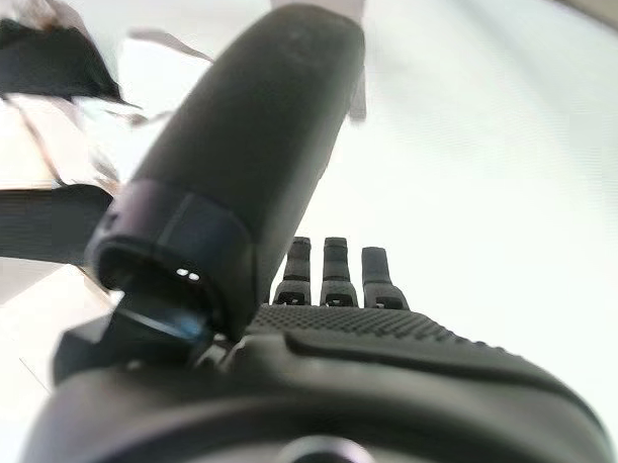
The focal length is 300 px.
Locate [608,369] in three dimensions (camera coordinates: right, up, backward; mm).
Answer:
(306, -142, -334)

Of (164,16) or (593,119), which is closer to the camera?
(593,119)

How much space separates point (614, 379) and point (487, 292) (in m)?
0.150

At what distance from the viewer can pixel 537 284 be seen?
32.8 centimetres

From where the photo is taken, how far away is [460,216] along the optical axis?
33.3 centimetres

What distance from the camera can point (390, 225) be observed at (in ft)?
1.193

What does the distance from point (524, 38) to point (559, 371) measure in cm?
35.4

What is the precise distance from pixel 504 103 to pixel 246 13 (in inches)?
12.65

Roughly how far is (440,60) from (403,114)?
2.54 inches

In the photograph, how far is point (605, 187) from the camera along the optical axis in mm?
297

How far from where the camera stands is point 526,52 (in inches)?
12.37

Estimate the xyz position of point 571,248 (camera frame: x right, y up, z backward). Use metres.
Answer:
(0.247, -0.015, -0.308)

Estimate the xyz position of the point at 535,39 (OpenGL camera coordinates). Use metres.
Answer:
(0.223, 0.190, -0.315)

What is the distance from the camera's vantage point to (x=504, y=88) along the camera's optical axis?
0.314 meters

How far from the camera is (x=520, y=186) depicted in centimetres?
31.2

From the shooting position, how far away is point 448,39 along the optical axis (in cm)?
32.5

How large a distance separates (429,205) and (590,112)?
16.2 centimetres

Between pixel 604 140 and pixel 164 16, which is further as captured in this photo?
pixel 164 16

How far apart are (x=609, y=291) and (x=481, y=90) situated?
0.226 meters

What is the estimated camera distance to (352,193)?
36.7 centimetres
